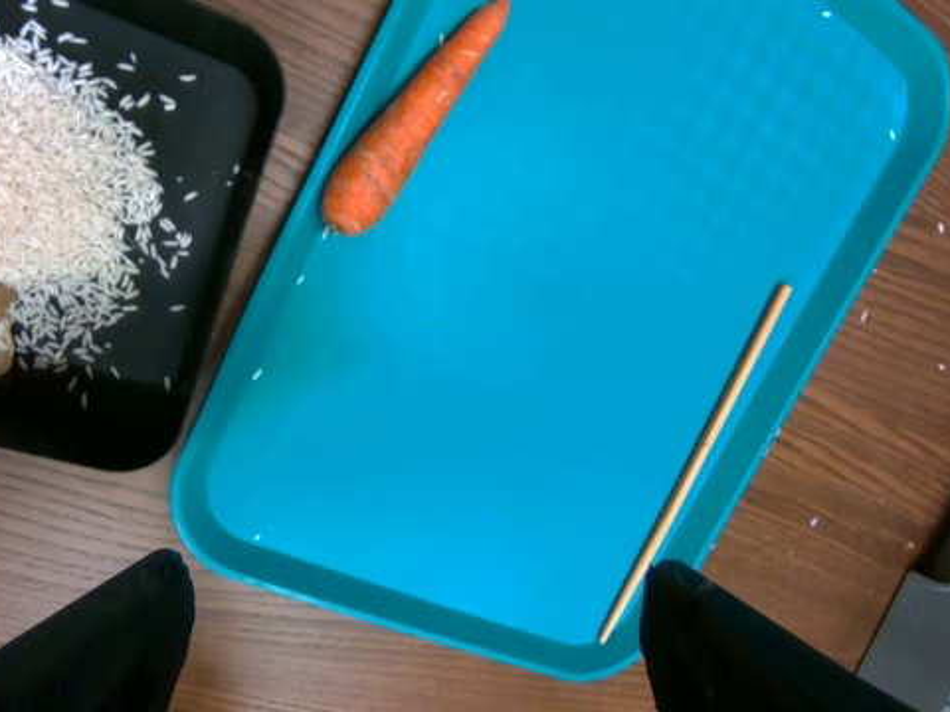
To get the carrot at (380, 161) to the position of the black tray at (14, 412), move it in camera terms 16.2 cm to the left, 10.9 cm down and 0.5 cm forward.
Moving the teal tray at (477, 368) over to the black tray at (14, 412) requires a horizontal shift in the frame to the left.
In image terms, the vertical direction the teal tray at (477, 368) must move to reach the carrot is up.
